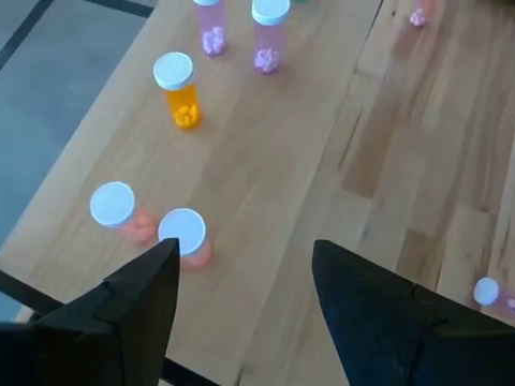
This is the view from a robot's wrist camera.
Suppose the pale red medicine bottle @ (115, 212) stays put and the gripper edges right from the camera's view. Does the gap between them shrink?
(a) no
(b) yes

a

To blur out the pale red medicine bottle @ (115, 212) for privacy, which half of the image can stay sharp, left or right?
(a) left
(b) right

b

